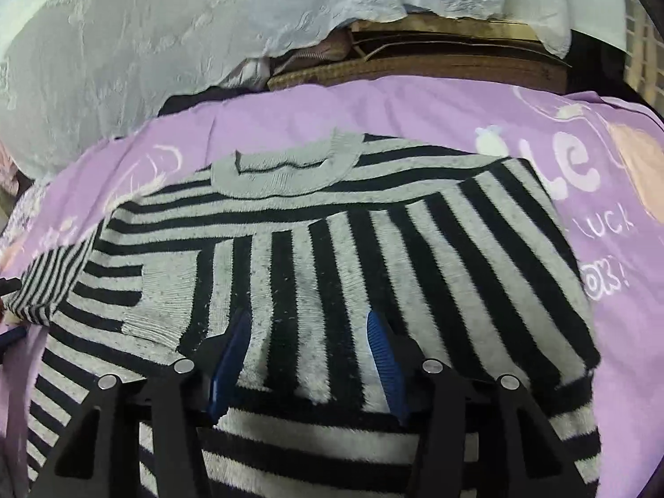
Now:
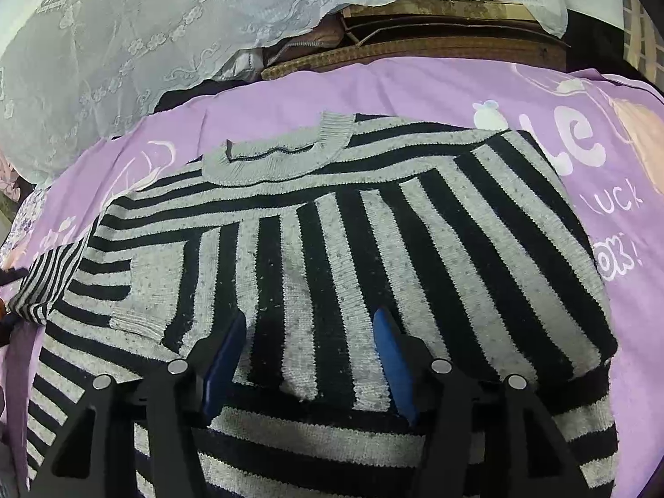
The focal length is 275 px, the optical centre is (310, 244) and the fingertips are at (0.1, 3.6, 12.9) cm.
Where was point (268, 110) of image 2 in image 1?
[277, 122]
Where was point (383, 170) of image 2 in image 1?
[390, 191]
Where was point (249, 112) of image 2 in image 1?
[258, 123]
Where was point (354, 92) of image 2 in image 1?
[362, 110]
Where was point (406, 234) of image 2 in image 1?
[413, 254]
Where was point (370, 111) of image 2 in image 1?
[379, 131]
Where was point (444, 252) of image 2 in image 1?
[446, 271]
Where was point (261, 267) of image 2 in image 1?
[276, 281]
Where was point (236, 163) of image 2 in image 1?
[246, 175]
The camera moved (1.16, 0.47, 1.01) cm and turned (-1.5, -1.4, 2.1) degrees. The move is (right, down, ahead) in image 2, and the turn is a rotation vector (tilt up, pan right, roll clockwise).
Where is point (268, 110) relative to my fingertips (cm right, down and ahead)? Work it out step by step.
In image 1: (277, 122)
Lens distortion: too large to triangulate
Estimated depth ~ 28.5 cm
Right of the camera ~ -4.7 cm
Down from the camera ~ -15.3 cm
From the fingertips = (right, down, depth) - fingertips = (-4.7, -15.3, 28.5) - (0.1, 3.6, 12.9) = (-4.8, -18.9, 15.6) cm
Between the fingers? no
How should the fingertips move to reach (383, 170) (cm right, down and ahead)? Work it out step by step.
In image 1: (390, 191)
Lens distortion: small
Without the rotation = (390, 191) rotated by (1.5, 1.4, -2.1) degrees = (396, 180)
Parallax in x = 396 - 383 = 13 px
Pixels from centre = 396 - 310 = 86 px
Depth = (focal length * move right - pixels from centre * move ahead) / parallax = (275 * 1.16 - 86 * 1.01) / 13 = (319 - 86.86) / 13 = 232.14 / 13 = 17.9 cm
Right of the camera ~ 5.0 cm
Down from the camera ~ -5.0 cm
From the fingertips = (right, down, depth) - fingertips = (5.0, -5.0, 17.9) - (0.1, 3.6, 12.9) = (4.9, -8.6, 5.0) cm
Between the fingers? no
